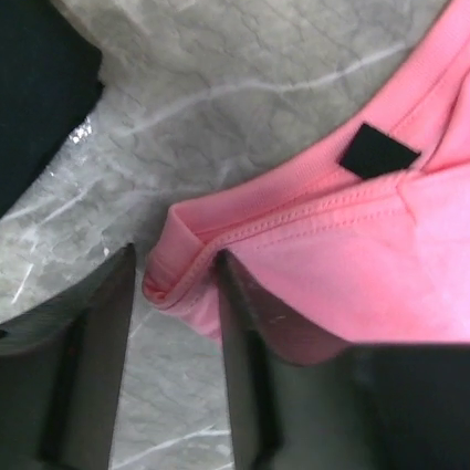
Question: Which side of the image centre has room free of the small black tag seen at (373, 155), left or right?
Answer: Left.

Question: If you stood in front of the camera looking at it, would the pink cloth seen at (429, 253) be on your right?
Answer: No.

